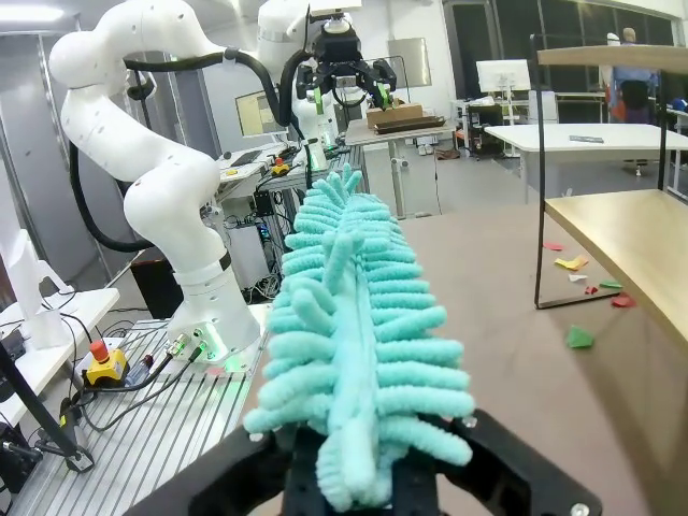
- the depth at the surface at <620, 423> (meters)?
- 0.303 m.
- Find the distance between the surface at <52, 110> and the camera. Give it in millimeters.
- 2437 mm.
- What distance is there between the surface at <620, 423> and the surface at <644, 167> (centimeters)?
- 442.3 cm.
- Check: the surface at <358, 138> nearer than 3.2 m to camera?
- Yes.
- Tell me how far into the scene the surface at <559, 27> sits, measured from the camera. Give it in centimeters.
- 549.3 cm.
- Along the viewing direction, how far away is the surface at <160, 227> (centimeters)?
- 59.6 cm.
